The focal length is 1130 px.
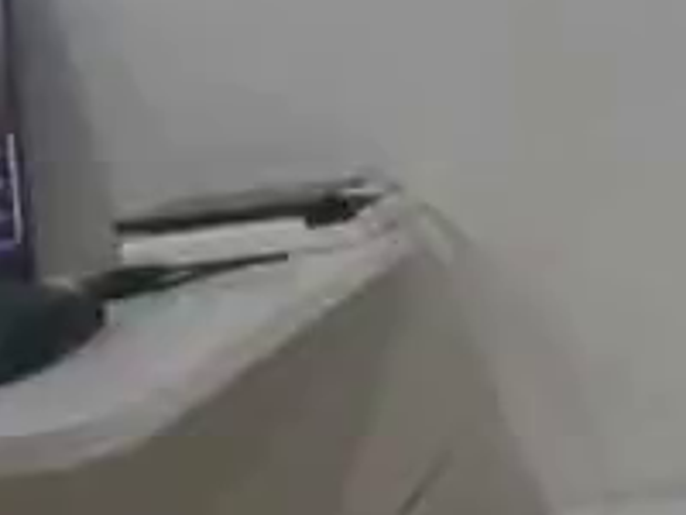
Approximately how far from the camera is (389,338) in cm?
78.3

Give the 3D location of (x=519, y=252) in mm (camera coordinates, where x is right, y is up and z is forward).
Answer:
(116, 3, 731)

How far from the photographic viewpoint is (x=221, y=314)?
0.593 meters

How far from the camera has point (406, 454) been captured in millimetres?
799

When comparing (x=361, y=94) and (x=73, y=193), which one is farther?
(x=73, y=193)

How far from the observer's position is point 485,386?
762 millimetres

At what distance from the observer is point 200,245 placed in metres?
0.718

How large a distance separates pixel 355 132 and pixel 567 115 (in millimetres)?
143

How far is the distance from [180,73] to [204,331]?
28.6cm

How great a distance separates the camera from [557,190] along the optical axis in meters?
0.712

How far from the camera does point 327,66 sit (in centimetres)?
76.0

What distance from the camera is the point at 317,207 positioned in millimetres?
710

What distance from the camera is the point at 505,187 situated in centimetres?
72.6

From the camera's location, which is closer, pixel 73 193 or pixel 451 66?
pixel 451 66

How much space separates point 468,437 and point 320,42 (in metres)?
0.279

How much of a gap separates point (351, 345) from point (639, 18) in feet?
0.968

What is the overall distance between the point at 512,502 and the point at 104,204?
352 millimetres

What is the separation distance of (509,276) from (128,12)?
310 mm

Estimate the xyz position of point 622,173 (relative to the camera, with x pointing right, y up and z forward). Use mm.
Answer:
(174, 53, 692)

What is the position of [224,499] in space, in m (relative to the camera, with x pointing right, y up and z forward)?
(-0.082, -0.179, 0.869)
